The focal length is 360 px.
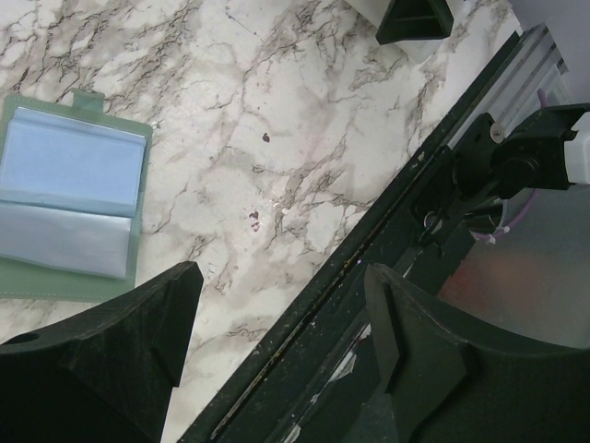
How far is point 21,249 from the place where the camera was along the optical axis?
10.87 inches

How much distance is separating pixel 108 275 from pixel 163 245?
5.1 centimetres

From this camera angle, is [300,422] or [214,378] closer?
[214,378]

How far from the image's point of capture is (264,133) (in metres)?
0.366

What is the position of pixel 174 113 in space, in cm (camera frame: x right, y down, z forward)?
(-11.2, -10.2, 32.7)

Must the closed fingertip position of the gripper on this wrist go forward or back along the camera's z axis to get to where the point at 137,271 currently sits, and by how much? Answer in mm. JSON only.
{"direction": "forward", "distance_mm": 164}

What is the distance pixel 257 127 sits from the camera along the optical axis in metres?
0.362

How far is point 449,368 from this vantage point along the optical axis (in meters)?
0.071

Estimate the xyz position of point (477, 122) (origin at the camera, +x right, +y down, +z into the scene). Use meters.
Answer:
(0.250, -0.145, 0.501)

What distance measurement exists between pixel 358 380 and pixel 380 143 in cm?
27.8

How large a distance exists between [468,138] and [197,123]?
14.31 inches

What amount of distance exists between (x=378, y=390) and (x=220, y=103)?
0.364m

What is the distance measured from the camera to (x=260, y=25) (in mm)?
363

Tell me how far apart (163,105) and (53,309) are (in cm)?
19.3

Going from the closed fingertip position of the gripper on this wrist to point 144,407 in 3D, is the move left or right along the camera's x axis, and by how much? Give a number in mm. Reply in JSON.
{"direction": "left", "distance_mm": 35}

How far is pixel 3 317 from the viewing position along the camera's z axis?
10.66 inches

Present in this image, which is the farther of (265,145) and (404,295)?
(265,145)

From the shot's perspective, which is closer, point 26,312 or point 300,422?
point 26,312

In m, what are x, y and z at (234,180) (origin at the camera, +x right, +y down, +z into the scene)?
(-0.062, -0.044, 0.352)

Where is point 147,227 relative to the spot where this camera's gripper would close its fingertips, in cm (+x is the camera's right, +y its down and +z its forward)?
(-12.6, -1.8, 16.8)

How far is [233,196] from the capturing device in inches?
13.84

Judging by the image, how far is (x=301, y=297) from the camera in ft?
1.266

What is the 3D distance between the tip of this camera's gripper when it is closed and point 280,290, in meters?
0.230

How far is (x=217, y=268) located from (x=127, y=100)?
0.168m

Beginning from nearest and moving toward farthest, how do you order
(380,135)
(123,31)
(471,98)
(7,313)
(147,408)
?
(147,408) → (7,313) → (123,31) → (380,135) → (471,98)

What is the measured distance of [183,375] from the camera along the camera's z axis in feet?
1.084

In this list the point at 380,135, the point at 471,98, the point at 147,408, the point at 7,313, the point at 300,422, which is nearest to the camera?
the point at 147,408
